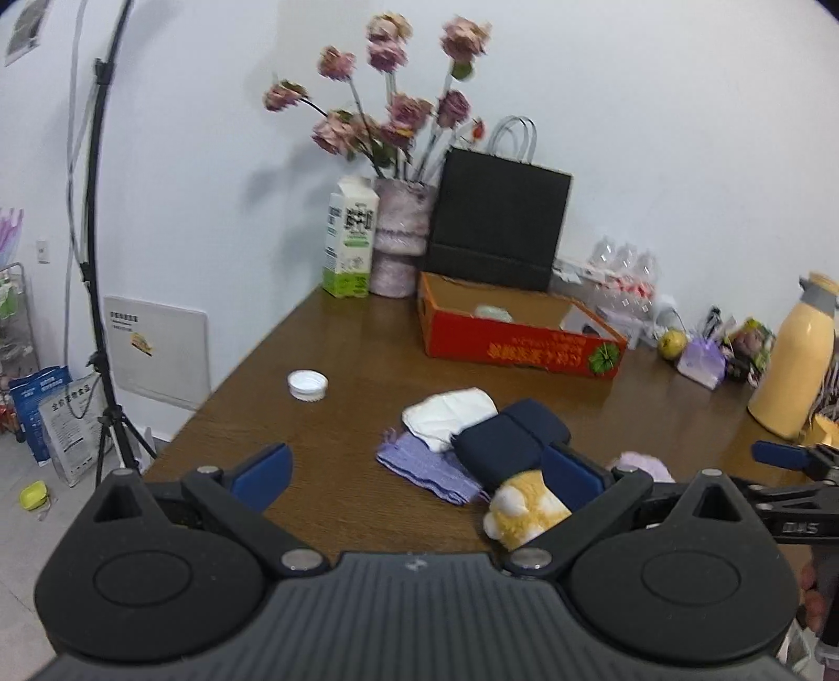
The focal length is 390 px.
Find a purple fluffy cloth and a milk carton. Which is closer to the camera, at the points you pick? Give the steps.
Purple fluffy cloth: pixel (403, 454), depth ≈ 34.6 cm
Milk carton: pixel (351, 228), depth ≈ 71.0 cm
Compare the depths: 34.6 < 71.0
Closer to the camera: purple fluffy cloth
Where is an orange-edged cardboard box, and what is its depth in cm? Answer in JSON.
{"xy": [551, 332], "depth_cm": 56.5}
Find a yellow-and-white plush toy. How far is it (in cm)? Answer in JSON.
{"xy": [525, 509], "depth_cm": 24.8}
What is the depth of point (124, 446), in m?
0.703
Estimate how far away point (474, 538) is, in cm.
27.6
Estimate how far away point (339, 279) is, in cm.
74.6
